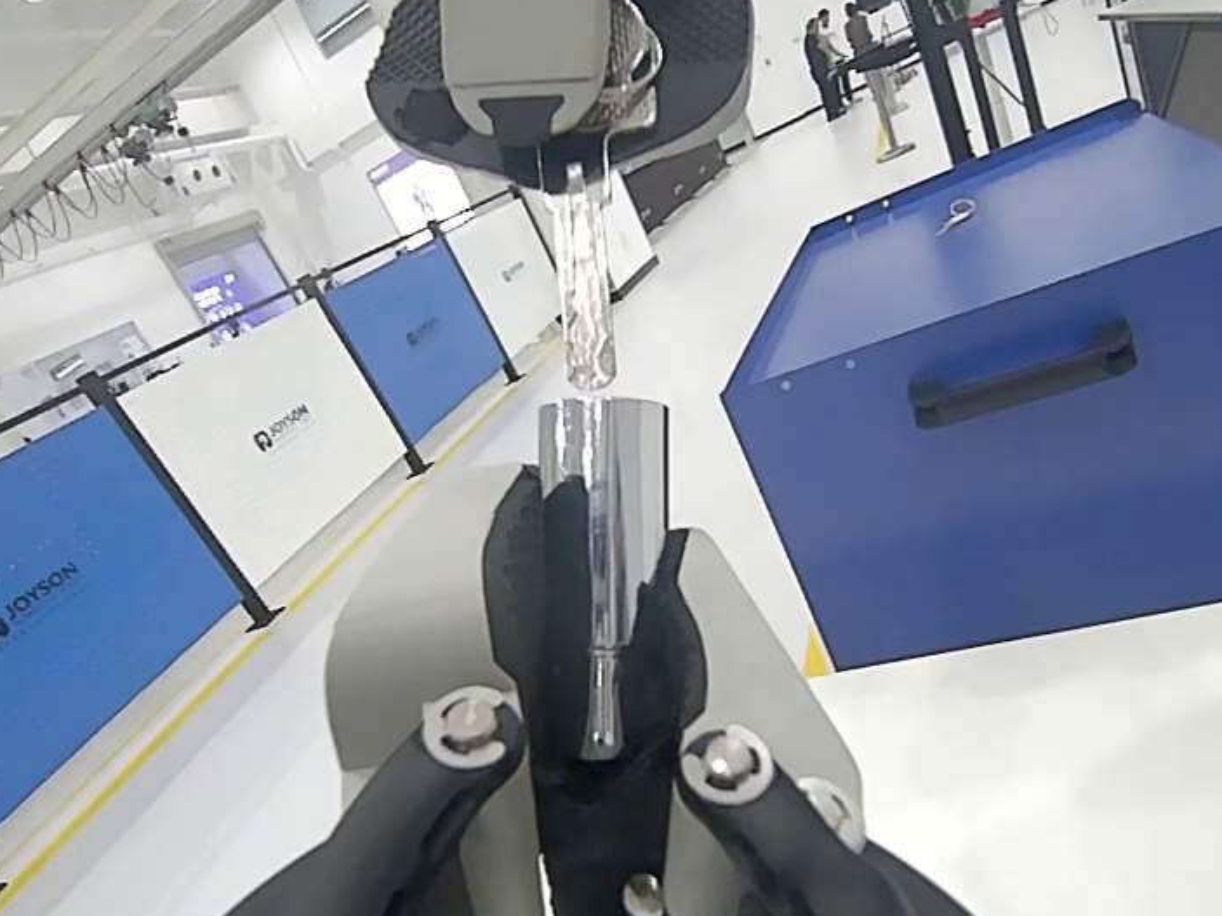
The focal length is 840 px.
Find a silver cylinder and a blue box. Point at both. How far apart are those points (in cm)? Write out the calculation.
Silver cylinder: at (607, 444), depth ≈ 12.1 cm
Blue box: at (1101, 400), depth ≈ 55.3 cm
Gap across the image ≈ 34.3 cm
Depth gap = 55.3 − 12.1 = 43.2 cm
Distance = √(gap across the image² + depth gap²) = √(34.3² + 43.2²) = 55.2 cm
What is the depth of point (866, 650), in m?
0.710
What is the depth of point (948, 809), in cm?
48.8
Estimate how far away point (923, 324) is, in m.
0.574
